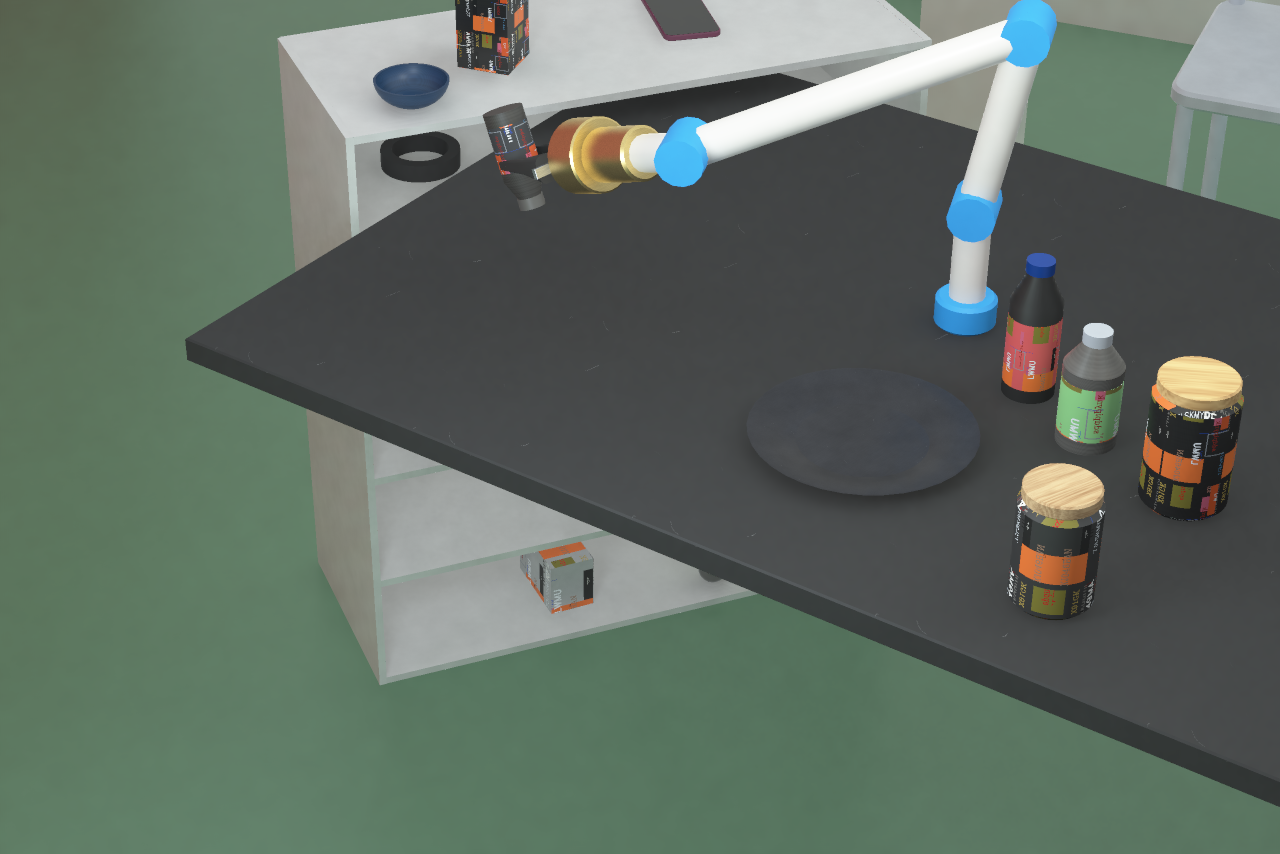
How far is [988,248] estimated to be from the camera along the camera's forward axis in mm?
2726

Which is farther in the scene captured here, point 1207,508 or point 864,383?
point 864,383

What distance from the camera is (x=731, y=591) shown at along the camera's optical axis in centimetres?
369.8

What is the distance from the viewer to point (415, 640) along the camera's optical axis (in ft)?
11.79

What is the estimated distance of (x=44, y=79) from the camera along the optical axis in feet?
16.94

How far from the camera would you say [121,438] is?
4047 millimetres

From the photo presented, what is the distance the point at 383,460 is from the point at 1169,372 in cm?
128.1

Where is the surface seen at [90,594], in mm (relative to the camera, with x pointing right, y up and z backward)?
(-807, -246, -3698)

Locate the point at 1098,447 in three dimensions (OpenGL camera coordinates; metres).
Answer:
(0.466, -0.021, -2.561)

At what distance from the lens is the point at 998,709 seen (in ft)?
11.45

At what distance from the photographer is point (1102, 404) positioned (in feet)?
8.31

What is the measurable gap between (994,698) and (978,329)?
907 mm

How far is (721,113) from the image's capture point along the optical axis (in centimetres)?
322.1

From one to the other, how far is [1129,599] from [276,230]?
2.59 m

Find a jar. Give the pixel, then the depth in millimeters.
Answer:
[1191, 438], 2411 millimeters

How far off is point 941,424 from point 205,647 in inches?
55.22

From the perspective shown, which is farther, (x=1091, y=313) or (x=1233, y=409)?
(x=1091, y=313)
